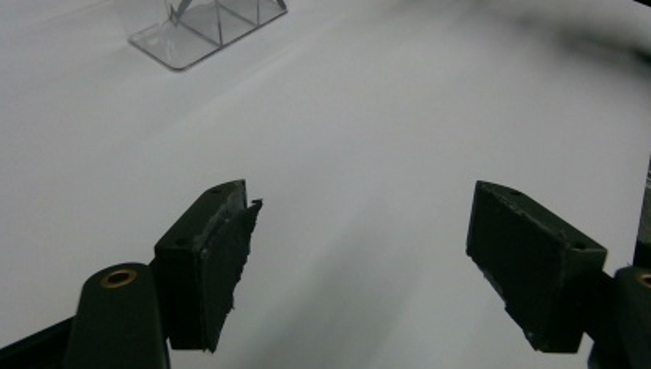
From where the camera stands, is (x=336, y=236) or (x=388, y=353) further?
(x=336, y=236)

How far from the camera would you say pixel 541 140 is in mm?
264

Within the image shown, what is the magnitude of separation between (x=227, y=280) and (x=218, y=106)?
0.603 ft

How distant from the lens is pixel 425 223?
0.687 ft

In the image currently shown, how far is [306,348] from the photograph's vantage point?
163 mm

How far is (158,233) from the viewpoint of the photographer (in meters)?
0.18

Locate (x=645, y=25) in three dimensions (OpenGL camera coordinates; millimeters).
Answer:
(363, 181, -394)

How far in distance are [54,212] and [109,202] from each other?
1.02 inches

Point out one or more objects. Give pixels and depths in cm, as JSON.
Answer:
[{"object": "holder", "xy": [200, 23], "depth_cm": 24.5}]

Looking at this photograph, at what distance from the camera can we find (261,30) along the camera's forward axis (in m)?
0.30

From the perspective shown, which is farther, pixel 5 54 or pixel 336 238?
pixel 5 54

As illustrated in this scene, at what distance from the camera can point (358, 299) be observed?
0.18 meters

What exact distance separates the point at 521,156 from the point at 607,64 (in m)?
0.19

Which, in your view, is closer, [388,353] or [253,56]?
[388,353]

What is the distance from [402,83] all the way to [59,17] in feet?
0.89

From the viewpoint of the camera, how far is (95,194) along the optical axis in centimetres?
19.3

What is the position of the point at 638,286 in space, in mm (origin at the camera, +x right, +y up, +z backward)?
(56, -18, -62)

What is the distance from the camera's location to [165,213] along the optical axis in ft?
0.63
